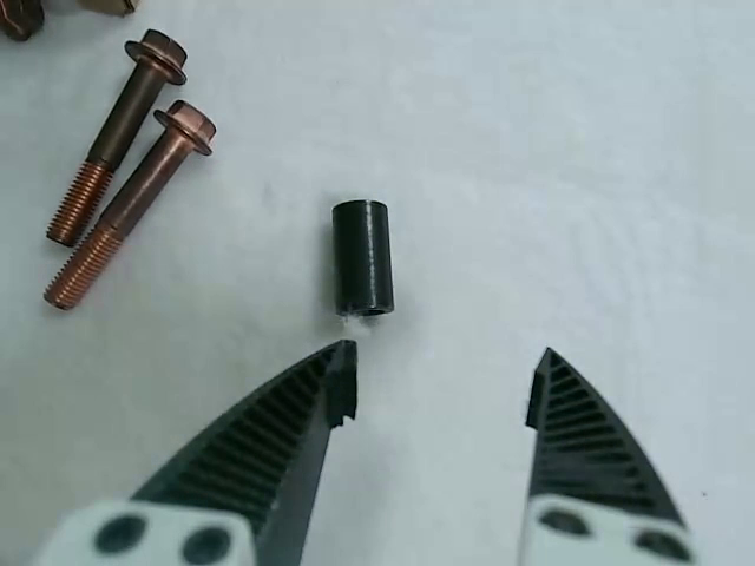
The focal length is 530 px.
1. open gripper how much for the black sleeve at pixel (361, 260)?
The true width of the black sleeve at pixel (361, 260) is 1.7 cm.
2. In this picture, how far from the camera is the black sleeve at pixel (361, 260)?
The black sleeve at pixel (361, 260) is at a depth of 15.9 cm.
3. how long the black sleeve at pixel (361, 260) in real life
The true length of the black sleeve at pixel (361, 260), not its pixel size, is 3.5 cm.
